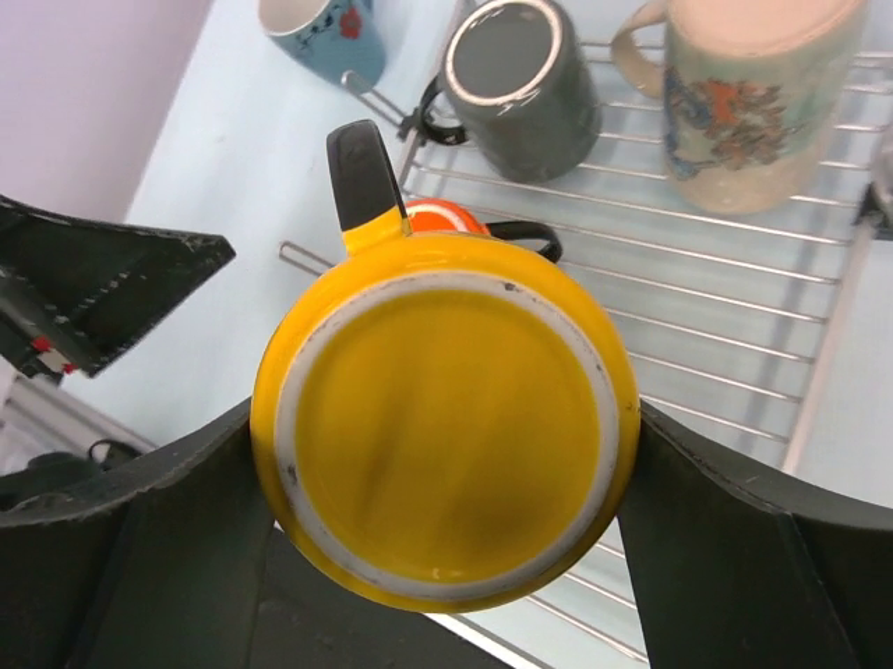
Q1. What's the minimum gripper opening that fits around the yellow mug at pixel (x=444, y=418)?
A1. 0.077 m wide.

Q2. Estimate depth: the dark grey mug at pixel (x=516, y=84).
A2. Somewhere near 0.308 m.

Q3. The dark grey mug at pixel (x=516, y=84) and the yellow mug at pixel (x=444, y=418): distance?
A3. The distance is about 0.256 m.

